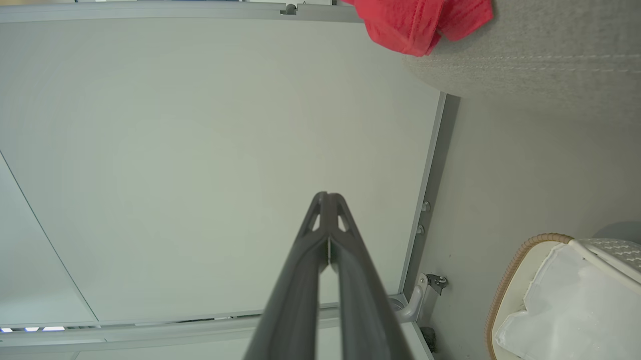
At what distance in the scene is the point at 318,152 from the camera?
0.694m

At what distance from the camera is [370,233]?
835 mm

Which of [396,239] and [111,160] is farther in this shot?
[396,239]

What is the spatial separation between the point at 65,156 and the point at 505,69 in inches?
36.13

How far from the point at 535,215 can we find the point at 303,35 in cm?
65.0

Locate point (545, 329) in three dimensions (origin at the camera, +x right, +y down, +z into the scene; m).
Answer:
(0.370, 0.217, 0.385)

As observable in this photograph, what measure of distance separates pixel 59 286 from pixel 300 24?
1105 mm

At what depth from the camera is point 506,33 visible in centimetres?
17.3

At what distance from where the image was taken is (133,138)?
24.34 inches

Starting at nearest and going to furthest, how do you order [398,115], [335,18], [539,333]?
[539,333] → [335,18] → [398,115]

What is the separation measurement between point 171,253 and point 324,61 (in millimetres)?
744

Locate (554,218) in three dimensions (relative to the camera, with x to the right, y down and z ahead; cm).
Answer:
(45.5, 3.9, 46.3)

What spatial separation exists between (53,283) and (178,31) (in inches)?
35.56

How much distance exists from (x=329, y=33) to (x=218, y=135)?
0.377 meters

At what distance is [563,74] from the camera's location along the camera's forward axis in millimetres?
148

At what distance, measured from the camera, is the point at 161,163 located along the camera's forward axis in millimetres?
655

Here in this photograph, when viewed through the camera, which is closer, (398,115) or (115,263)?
(398,115)

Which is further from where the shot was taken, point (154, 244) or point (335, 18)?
point (154, 244)

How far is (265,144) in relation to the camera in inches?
26.50

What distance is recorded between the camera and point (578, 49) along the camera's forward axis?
13.1 cm

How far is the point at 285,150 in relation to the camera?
68.4 centimetres

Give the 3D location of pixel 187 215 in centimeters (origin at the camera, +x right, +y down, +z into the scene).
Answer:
(-40.6, 4.9, 73.3)

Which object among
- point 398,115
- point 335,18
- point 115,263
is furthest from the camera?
point 115,263
